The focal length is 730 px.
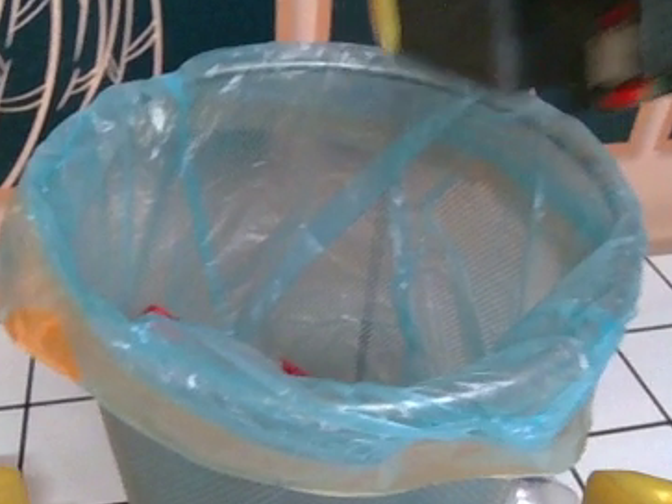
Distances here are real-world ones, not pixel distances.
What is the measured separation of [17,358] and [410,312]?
0.337m

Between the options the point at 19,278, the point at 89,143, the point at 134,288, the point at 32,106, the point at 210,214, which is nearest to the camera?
the point at 19,278

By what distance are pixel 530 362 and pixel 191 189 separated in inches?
9.83

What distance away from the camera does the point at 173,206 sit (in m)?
0.419

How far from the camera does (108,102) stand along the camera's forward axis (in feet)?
1.179

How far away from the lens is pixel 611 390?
0.619 meters

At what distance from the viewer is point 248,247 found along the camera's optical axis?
476 millimetres

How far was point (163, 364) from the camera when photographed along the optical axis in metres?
0.224

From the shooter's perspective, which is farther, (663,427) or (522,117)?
(663,427)

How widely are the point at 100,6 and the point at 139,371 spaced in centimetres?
39.2

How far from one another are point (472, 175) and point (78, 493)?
0.345 meters

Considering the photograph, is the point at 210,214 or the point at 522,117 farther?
the point at 210,214

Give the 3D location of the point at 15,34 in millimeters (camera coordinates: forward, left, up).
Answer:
(526, 238, 161)

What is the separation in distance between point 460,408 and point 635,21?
128mm

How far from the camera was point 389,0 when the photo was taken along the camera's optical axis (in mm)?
187

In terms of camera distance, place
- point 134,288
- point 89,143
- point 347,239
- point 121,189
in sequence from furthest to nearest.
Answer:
point 347,239 > point 134,288 > point 121,189 > point 89,143

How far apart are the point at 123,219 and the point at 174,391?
0.576 ft

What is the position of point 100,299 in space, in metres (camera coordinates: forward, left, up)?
(0.247, 0.081, -0.016)

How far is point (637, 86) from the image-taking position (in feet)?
0.489

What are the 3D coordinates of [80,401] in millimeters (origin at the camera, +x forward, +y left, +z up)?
(568, 202, -117)

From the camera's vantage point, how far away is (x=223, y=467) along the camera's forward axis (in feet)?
0.755

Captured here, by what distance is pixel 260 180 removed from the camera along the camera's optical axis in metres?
0.452

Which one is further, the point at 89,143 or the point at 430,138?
the point at 430,138
